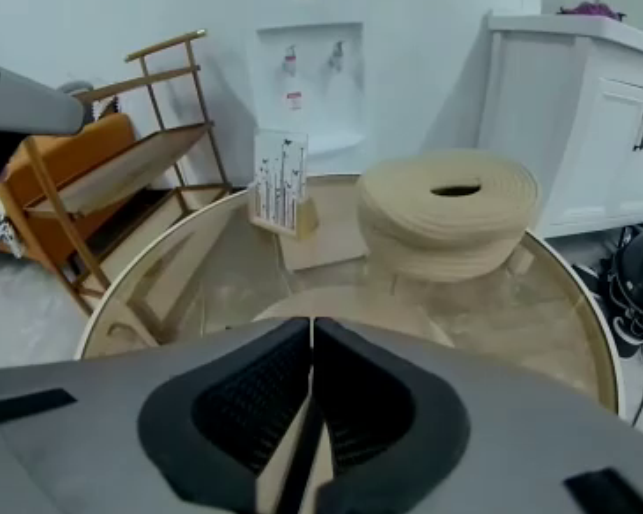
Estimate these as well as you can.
> Q: distance between the broad tan roll at (451, 208) and the spot at (113, 138)?
131.0 centimetres.
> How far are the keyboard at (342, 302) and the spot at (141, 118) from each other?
Not in this picture.
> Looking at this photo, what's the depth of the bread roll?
Not found.
> What's the depth to the spot at (337, 162)?
64.3 centimetres.
> small card stand visible? Reply YES or NO.
YES.
